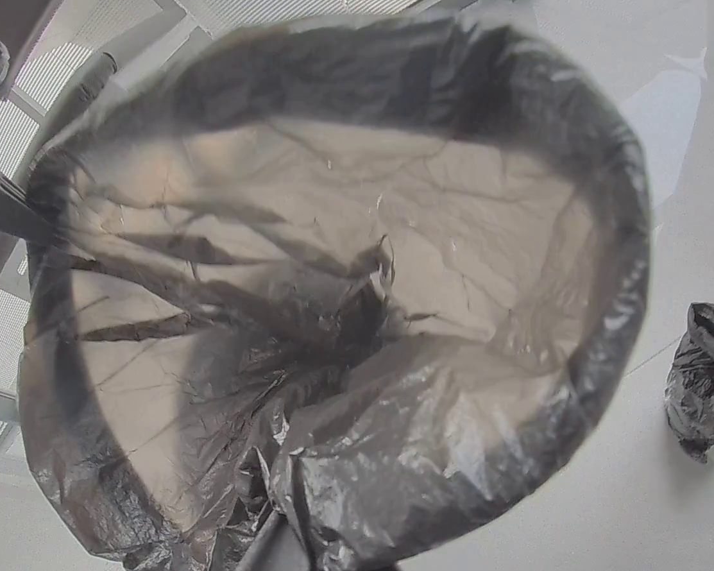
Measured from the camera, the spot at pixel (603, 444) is 28.2 centimetres away.
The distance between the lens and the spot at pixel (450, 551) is 29.7 centimetres.
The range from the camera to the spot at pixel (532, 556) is 25.8 centimetres.
